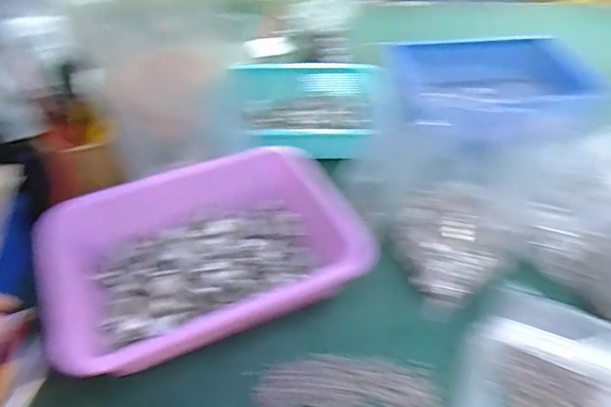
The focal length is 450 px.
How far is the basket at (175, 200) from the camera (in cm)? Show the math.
Opposite edges: (42, 326), (370, 228)
Physical span: about 38.7 cm
Apparent span = sqrt((370 - 42)^2 + (326 - 228)^2) = 342 px
Depth = focal length * physical span / apparent span = 450 * 38.7 / 342 = 50.9 cm
